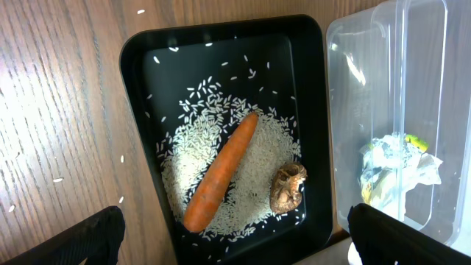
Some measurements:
The gripper should point straight at the black tray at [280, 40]. How far must it move in each in-plane direction? In cm, please. Round it. Use a full sentence.
Aiming the tool tip at the black tray without moving forward requires 5cm right and 5cm up.

Do you know how far the fingertips are from the carrot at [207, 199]? In cm, please. Round it. Use a full sentence.
The gap from the gripper tips to the carrot is around 15cm.

Would the gripper still be short of the black tray after advancing 15cm in the direction it points?
yes

